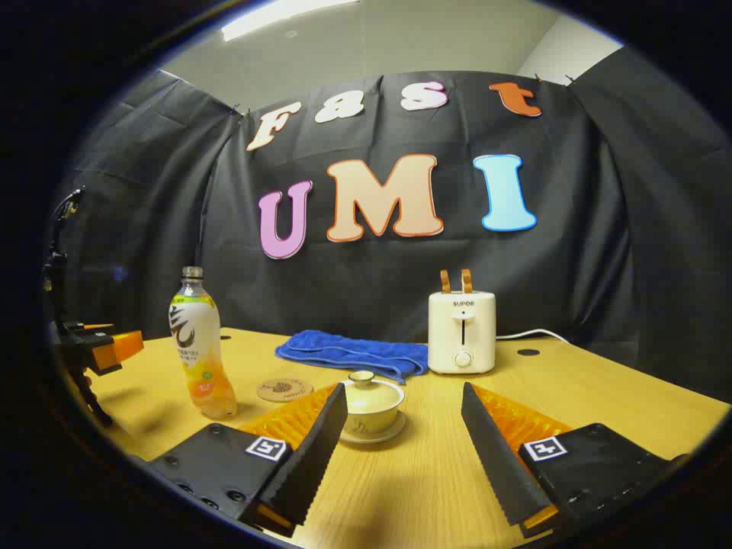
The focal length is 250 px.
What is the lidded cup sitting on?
A small saucer
Which is at a greater distance from the camera, the round coaster near (284, 389) or point (256, 130)?
point (256, 130)
Camera distance of the blue towel near (351, 353), in cm? Digits only.
52.6
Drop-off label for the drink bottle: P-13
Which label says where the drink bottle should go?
P-13
Who's closer to the camera, point (352, 98) or the toaster near (460, 332)?
toaster near (460, 332)
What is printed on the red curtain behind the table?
The curtain is black, not red, and the letters on it spell "Fast UMI".
From where this photo was taken, how far away is point (585, 356), in cm? Digits only.
36.0
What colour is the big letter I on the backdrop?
The letter I is light blue.
